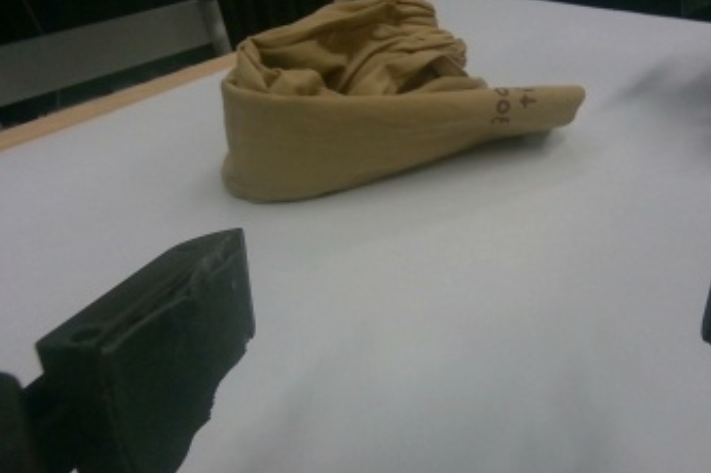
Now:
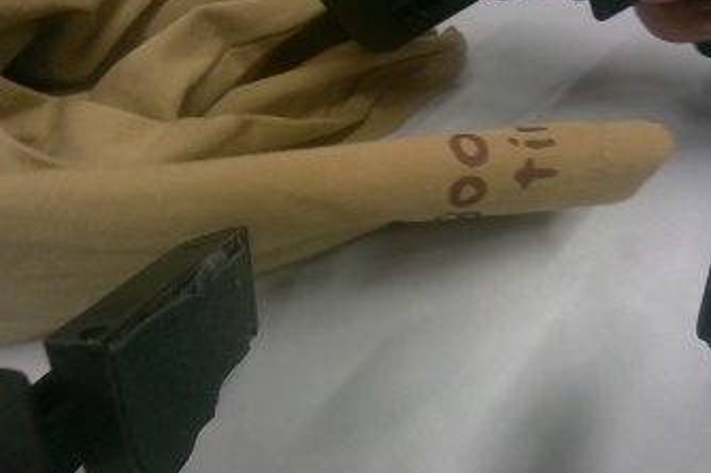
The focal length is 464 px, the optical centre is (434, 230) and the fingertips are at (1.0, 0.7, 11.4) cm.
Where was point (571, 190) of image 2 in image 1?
[545, 110]
